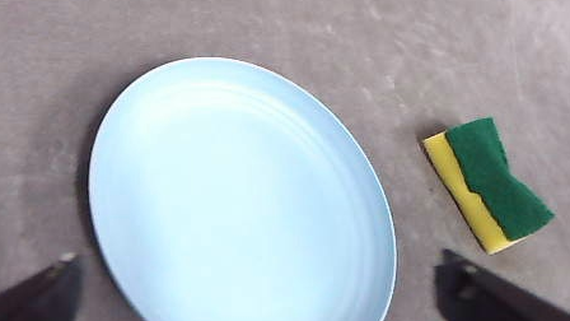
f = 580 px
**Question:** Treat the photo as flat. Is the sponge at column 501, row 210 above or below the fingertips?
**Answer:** Above

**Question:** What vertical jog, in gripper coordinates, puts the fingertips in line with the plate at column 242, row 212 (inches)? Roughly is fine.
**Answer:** 3 inches down

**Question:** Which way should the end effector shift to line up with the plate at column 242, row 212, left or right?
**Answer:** Left

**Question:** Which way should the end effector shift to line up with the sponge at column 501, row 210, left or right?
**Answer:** Right

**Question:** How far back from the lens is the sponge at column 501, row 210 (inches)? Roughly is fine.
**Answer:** About 18 inches

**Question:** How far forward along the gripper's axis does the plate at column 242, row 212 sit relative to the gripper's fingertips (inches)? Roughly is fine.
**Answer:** About 8 inches

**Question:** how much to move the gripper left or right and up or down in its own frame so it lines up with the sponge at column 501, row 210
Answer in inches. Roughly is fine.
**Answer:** 7 inches right, then 5 inches down

